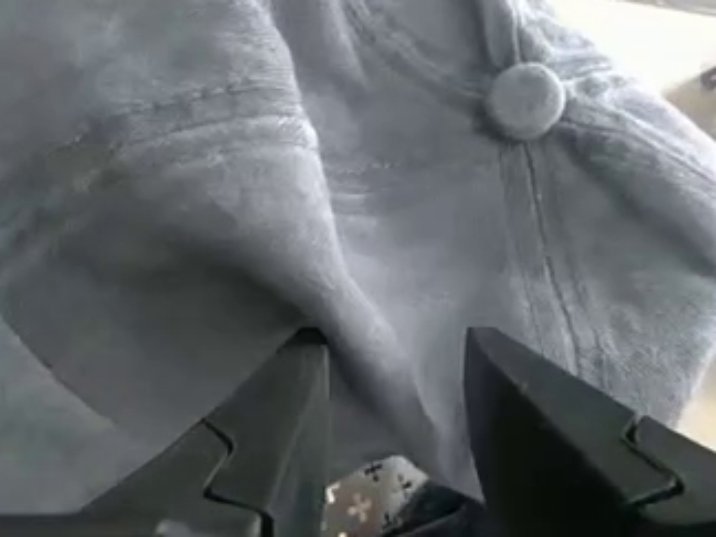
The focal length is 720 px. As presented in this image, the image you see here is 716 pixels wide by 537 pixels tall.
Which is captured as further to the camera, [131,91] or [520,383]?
[131,91]

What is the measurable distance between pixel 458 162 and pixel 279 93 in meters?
0.045

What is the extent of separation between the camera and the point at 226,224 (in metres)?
0.116

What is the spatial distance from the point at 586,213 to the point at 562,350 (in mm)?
29

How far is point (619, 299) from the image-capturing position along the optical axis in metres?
0.144

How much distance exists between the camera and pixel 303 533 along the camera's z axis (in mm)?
80

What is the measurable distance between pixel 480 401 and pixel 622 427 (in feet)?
0.083

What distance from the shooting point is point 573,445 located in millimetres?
70

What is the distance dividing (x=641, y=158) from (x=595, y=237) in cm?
1.8

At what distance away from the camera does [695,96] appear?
256.5 cm

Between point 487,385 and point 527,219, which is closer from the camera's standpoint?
point 487,385

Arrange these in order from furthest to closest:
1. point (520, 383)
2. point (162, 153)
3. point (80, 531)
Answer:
1. point (162, 153)
2. point (520, 383)
3. point (80, 531)

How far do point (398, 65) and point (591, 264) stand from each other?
2.23 inches

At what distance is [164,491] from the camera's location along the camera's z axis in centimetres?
6.1

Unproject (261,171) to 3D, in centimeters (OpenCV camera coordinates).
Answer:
(-1.6, -1.6, 11.7)

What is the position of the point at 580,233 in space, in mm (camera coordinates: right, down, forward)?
(45, -7, 147)

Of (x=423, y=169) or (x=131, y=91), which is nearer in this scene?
(x=131, y=91)

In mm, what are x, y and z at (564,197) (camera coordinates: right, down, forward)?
(42, -15, 147)

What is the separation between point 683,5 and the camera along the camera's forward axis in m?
2.748

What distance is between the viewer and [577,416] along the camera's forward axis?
0.076 m

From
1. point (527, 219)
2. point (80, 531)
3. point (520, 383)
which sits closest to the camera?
point (80, 531)

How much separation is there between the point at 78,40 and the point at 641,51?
2.646 m

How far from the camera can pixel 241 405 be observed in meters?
0.078
